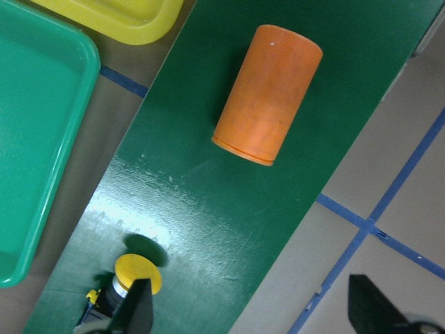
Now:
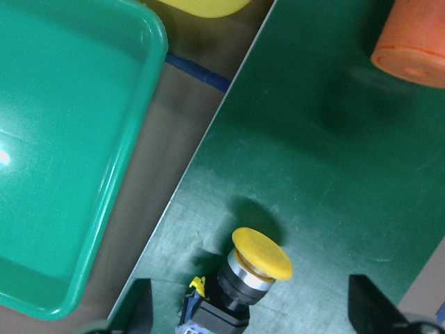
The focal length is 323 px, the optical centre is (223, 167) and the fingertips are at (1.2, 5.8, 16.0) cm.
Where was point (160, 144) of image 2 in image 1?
[98, 141]
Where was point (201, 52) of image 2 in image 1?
[132, 69]
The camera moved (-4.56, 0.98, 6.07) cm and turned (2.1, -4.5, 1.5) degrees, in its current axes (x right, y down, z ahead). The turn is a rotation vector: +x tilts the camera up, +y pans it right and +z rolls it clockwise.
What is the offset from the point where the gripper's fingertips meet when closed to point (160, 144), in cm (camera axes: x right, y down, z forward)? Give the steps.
In image 1: (98, 141)
Lens distortion: small
Corrected for the turn = (98, 141) rotated by (-2.1, 4.5, -1.5) degrees = (126, 156)
Disparity in x = 126 - 160 = -34 px
Pixels from centre = 126 - 223 = -97 px
Depth = (focal length * move right - pixels from centre * move ahead) / disparity = (323 * (-4.56) - (-97) * 6.07) / (-34) = (-1472.88 - (-588.79)) / (-34) = -884.09 / (-34) = 26.0 cm
Right of the camera = (x - centre x) * depth / focal length = (160 - 223) * 26.0 / 323 = -5.1 cm
Down from the camera = (y - centre y) * depth / focal length = (144 - 167) * 26.0 / 323 = -1.9 cm
Offset = (right, down, depth) - fingertips = (-5.1, -1.9, 26.0) - (1.2, 5.8, 16.0) = (-6.3, -7.7, 10.0) cm
If I closed now, would that point be between the fingertips? no
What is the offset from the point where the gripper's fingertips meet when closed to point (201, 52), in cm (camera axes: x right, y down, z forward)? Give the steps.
In image 1: (132, 69)
Lens distortion: small
Corrected for the turn = (132, 69) rotated by (-2.1, 4.5, -1.5) degrees = (157, 86)
Disparity in x = 157 - 201 = -44 px
Pixels from centre = 157 - 223 = -66 px
Depth = (focal length * move right - pixels from centre * move ahead) / disparity = (323 * (-4.56) - (-66) * 6.07) / (-44) = (-1472.88 - (-400.62)) / (-44) = -1072.26 / (-44) = 24.4 cm
Right of the camera = (x - centre x) * depth / focal length = (201 - 223) * 24.4 / 323 = -1.7 cm
Down from the camera = (y - centre y) * depth / focal length = (52 - 167) * 24.4 / 323 = -8.7 cm
Offset = (right, down, depth) - fingertips = (-1.7, -8.7, 24.4) - (1.2, 5.8, 16.0) = (-2.9, -14.5, 8.4) cm
If I closed now, would that point be between the fingertips? no
